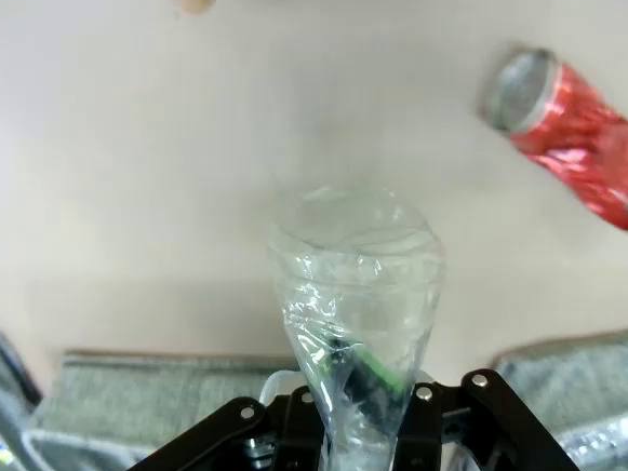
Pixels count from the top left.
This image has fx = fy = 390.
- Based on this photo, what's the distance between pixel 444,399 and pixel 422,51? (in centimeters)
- 16.3 centimeters
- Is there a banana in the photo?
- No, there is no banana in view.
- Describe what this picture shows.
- A black gripper is at a clear, crumpled plastic item above a pale surface, with a crushed red can to the right and grey fabric-like bins along the bottom.
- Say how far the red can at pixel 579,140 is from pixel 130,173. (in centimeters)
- 24.5 centimeters
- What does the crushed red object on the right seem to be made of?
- It seems to be made of thin metal, like a drink can.
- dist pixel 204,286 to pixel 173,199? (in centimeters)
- 6.2 centimeters
